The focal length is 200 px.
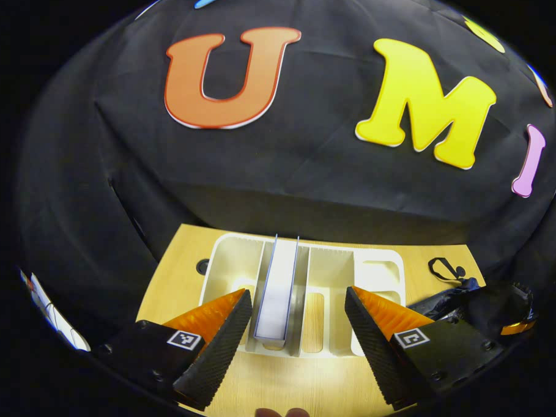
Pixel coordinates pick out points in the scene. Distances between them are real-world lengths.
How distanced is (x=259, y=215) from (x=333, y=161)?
24.2cm

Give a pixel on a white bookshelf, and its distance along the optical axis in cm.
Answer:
(230, 262), 36.0 cm

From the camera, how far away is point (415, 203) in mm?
410

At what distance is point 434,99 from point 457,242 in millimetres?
602

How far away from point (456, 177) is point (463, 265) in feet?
1.309

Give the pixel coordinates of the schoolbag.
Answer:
(481, 301)

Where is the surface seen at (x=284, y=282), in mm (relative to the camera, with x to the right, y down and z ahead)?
(5, 95, 204)

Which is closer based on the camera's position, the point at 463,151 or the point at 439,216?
the point at 463,151

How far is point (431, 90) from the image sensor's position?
0.756 feet

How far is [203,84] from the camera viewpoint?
305 mm

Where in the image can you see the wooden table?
[304,384]

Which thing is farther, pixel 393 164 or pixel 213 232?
pixel 213 232

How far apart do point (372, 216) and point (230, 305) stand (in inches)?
17.16

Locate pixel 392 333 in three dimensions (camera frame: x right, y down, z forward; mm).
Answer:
(53, 71, 64)

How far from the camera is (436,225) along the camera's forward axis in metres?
0.444

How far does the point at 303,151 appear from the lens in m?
0.382

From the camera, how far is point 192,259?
18.18 inches

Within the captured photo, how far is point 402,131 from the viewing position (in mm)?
314

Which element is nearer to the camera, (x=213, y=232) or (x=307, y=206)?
(x=307, y=206)

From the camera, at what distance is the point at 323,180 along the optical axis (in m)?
0.415
